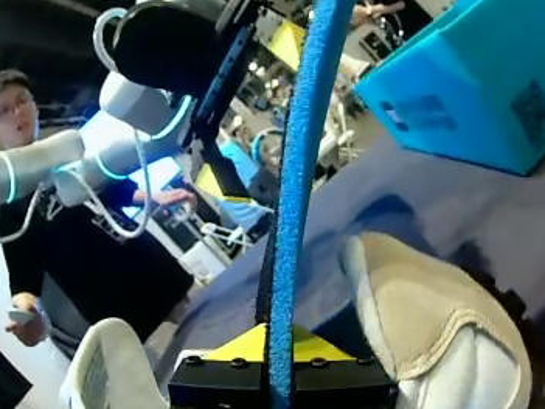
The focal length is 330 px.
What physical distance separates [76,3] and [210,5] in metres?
5.67

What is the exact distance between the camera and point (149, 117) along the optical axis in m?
0.39

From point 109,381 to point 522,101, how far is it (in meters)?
0.32

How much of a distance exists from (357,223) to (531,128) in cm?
27.6

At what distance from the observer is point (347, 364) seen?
0.08 metres

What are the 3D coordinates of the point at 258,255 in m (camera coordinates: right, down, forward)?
(-0.031, 0.114, 0.723)

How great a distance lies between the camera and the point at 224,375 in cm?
7.8

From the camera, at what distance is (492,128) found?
0.731ft

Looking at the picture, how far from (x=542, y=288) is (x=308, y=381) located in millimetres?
157

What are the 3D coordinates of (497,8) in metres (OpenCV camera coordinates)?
(0.180, -0.159, 0.181)

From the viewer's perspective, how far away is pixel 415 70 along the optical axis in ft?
0.91

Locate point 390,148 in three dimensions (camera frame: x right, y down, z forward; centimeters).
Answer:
(23.2, -11.1, 60.9)

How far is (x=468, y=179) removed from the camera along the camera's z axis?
29.6cm

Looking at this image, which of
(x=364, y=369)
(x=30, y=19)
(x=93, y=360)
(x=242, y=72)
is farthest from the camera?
(x=30, y=19)

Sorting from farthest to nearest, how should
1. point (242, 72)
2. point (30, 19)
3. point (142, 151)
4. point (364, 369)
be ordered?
point (30, 19) > point (142, 151) > point (242, 72) > point (364, 369)

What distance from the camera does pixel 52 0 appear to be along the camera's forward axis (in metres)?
3.46

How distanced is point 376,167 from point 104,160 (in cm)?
50.2

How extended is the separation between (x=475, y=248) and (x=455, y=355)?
0.18m

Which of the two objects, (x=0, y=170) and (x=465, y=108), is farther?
(x=0, y=170)

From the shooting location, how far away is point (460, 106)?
249 mm

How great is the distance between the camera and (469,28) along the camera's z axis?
0.19 m

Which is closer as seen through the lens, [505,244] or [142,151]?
[505,244]
